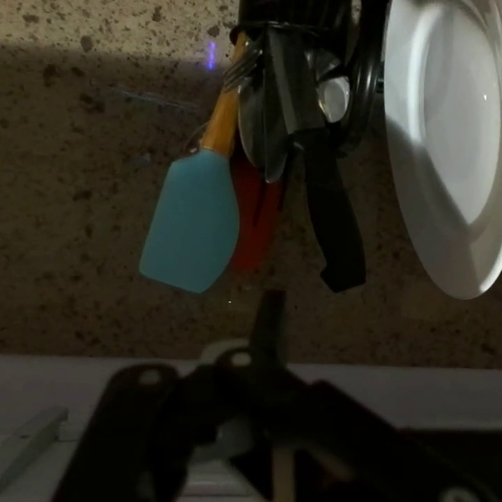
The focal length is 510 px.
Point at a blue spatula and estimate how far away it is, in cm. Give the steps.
Location: (194, 225)
Edges: (167, 176), (235, 197)
Span in the image = √((235 - 167)² + (197 - 176)²) = 71 px
True span ≈ 4.7 cm
Depth = focal length × true span / span in the image = 510 × 4.7 / 71 = 33.8 cm
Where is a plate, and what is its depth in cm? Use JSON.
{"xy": [452, 72], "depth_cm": 32.0}
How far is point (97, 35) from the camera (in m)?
0.44
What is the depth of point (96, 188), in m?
0.44
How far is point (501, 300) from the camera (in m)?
0.49
